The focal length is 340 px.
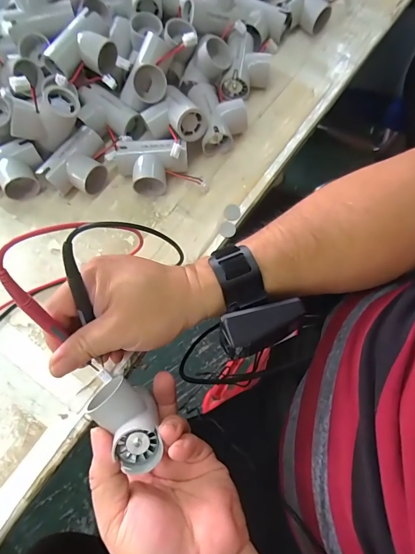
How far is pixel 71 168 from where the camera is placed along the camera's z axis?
35.3 centimetres

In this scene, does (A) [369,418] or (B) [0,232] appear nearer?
(A) [369,418]

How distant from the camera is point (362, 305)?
0.30 metres

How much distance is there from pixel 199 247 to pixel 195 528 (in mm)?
239

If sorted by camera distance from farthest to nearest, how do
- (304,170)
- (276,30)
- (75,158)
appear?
(304,170) > (276,30) > (75,158)

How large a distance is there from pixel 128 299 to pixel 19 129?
229mm

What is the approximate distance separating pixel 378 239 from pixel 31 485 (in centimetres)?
35.2

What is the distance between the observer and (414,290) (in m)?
0.27

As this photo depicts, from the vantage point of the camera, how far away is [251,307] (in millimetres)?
271

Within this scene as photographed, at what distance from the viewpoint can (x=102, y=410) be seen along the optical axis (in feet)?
0.81

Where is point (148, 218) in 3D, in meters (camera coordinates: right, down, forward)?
(-0.064, -0.063, 0.366)

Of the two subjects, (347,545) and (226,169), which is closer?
(347,545)

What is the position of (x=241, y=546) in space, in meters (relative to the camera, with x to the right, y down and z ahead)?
(0.022, 0.177, 0.224)

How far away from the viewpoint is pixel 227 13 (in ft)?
1.29

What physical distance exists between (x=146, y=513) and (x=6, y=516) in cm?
14.6

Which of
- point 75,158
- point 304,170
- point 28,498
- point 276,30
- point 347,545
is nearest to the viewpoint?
point 347,545

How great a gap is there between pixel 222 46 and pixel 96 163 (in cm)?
19.7

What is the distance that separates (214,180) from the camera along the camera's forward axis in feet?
1.26

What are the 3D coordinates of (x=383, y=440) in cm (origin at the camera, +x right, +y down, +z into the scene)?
(11.2, 10.5, 21.7)

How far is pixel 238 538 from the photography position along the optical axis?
225 mm

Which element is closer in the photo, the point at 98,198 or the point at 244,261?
the point at 244,261

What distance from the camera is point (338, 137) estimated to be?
44.72 inches

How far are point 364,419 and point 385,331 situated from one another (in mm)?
68
